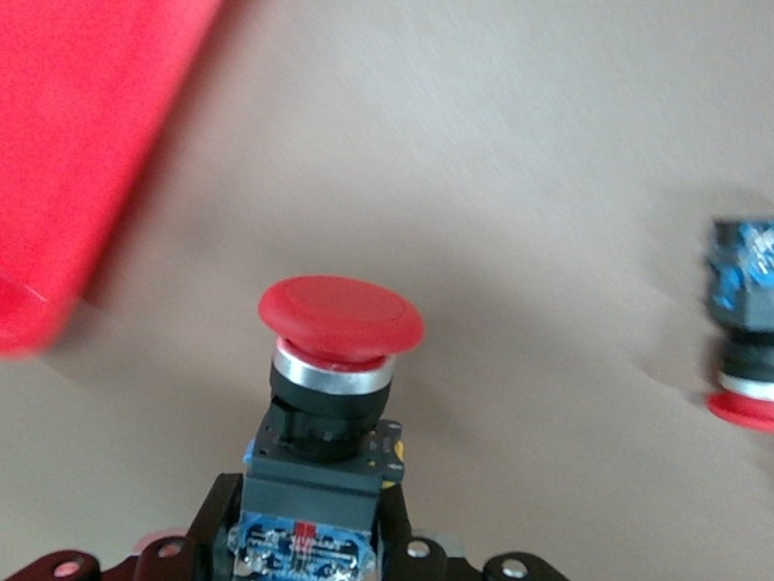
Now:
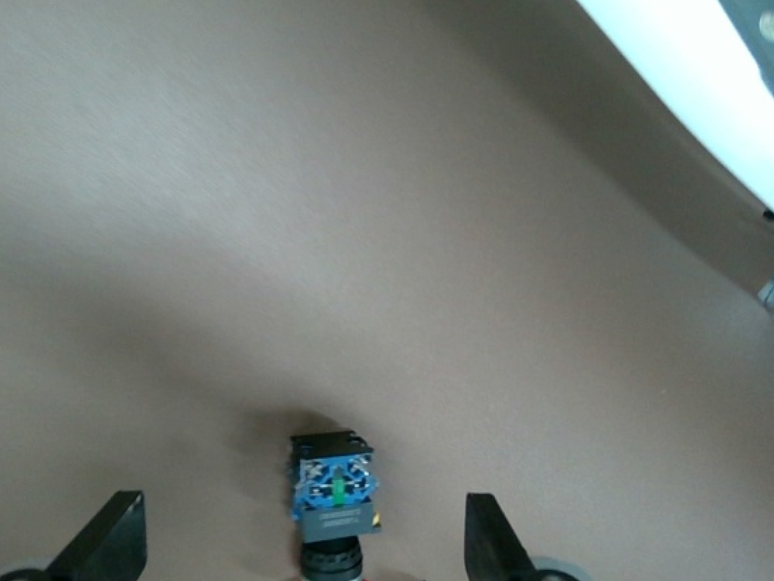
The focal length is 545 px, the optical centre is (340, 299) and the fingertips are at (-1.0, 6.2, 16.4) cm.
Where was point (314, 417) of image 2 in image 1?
[747, 195]
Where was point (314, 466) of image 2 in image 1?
[764, 234]
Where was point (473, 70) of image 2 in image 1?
out of view
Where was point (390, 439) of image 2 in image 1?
out of view
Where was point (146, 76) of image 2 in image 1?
out of view
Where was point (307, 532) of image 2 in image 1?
[752, 317]
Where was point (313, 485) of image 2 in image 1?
[763, 260]
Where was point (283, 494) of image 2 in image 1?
[700, 291]
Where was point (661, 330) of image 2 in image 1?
out of view
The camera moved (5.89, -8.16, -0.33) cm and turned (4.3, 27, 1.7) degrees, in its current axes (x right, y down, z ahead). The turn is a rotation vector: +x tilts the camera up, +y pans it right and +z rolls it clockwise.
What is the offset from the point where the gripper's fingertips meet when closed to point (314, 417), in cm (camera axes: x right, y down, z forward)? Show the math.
Same point in image 1: (747, 195)
Lens distortion: small
Without the rotation = (747, 195) rotated by (-4.3, -27, -1.7) degrees = (430, 246)
Disparity in y = 246 − 417 = -171 px
Pixels from centre = 246 − 299 = -53 px
Depth = (focal length × move down − pixels from centre × move ahead) ÷ disparity = (545 × (-8.16) − (-53) × (-0.33)) ÷ (-171) = (-4447.2 − 17.49) ÷ (-171) = -4464.69 ÷ (-171) = 26.1 cm
Right of the camera = (x − centre x) × depth ÷ focal length = (314 − 340) × 26.1 ÷ 545 = -1.2 cm
Down from the camera = (y − centre y) × depth ÷ focal length = (417 − 299) × 26.1 ÷ 545 = 5.7 cm
Offset = (right, down, depth) − fingertips = (-1.2, 5.7, 26.1) − (-1.0, 6.2, 16.4) = (-0.2, -0.5, 9.7) cm
Would closing now pinch that exact spot? no
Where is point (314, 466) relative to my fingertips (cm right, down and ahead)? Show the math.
Same point in image 1: (764, 234)
Lens distortion: small
Without the rotation = (764, 234) rotated by (-4.3, -27, -1.7) degrees = (442, 278)
Disparity in y = 278 − 466 = -188 px
Pixels from centre = 278 − 299 = -21 px
Depth = (focal length × move down − pixels from centre × move ahead) ÷ disparity = (545 × (-8.16) − (-21) × (-0.33)) ÷ (-188) = (-4447.2 − 6.93) ÷ (-188) = -4454.13 ÷ (-188) = 23.7 cm
Right of the camera = (x − centre x) × depth ÷ focal length = (314 − 340) × 23.7 ÷ 545 = -1.1 cm
Down from the camera = (y − centre y) × depth ÷ focal length = (466 − 299) × 23.7 ÷ 545 = 7.3 cm
Offset = (right, down, depth) − fingertips = (-1.1, 7.3, 23.7) − (-1.0, 6.2, 16.4) = (-0.1, 1.1, 7.3) cm
Would closing now pinch that exact spot? no
